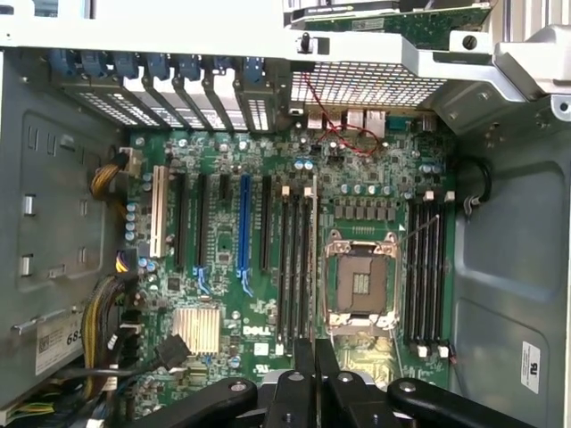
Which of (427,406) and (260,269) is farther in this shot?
(260,269)

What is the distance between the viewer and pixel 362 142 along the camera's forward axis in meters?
0.346

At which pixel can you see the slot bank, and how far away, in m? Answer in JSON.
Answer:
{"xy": [293, 267], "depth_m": 0.343}

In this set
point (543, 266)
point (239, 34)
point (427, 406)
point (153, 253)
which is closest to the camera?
point (427, 406)

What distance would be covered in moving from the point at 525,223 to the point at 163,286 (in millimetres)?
312

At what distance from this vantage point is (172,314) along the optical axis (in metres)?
0.338

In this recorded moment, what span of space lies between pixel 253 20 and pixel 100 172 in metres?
0.223

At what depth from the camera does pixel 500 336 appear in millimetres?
270

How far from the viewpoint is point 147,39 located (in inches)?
7.54

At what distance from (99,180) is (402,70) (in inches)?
9.40

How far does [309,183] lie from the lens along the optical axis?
0.345 metres

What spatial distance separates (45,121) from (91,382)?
193 millimetres

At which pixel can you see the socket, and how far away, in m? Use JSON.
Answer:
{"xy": [360, 285], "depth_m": 0.344}

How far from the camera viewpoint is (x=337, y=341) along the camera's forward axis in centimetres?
34.3

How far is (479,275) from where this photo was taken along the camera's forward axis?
30.7 centimetres

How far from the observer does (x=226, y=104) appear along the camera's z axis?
26.7 cm

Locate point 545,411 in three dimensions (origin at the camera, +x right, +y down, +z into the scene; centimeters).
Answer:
(16.5, 12.2, 22.0)

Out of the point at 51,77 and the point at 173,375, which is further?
the point at 173,375

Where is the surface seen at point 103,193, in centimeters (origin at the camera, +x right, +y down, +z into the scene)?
(-14.8, -2.0, 28.3)
